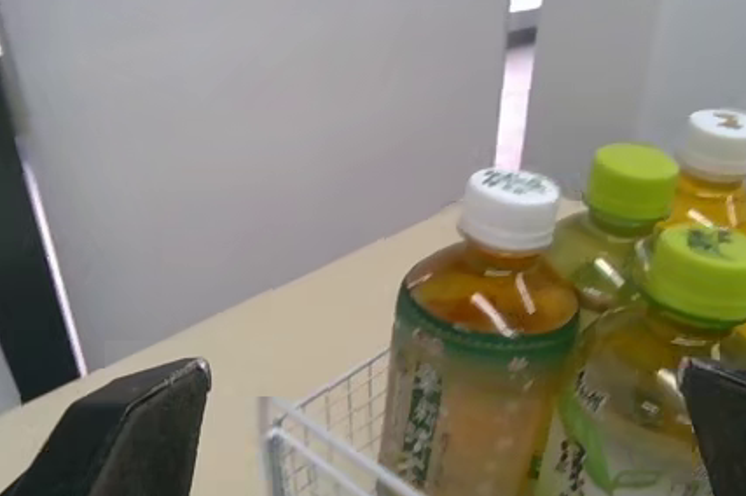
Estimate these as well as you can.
The real-world width of the white cap located at (511,206) is close to 31 mm.
In reality, the green cap located at (635,177) is 30 mm wide.
The distance between the lens and the white cap located at (511,206) is 214 mm.
The green cap located at (635,177) has a depth from the camera of 243 mm.
